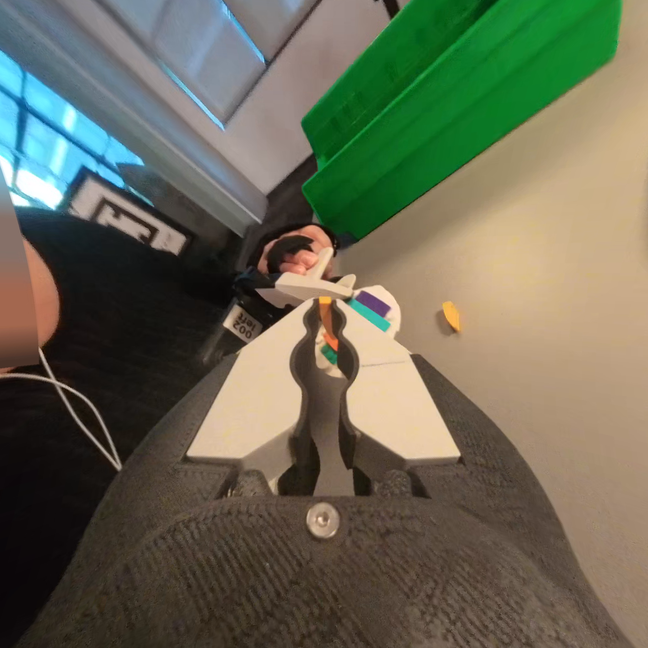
Seen from the camera, the beige table at (533, 353) lies at a depth of 17.6 cm.
In this image, the depth of the point at (304, 54) is roughly 210.5 cm.
The depth of the point at (108, 350) is 24.6 cm.
The straight-line distance between the beige table at (533, 353) and the point at (514, 0) is 24.7 cm.
Between the point at (365, 253) and the point at (425, 301), the one lying at greater depth is the point at (365, 253).
Along the camera's viewing axis, the point at (175, 66) is 232.7 cm out.
The estimated depth of the point at (514, 0) from the camera is 19.8 cm.
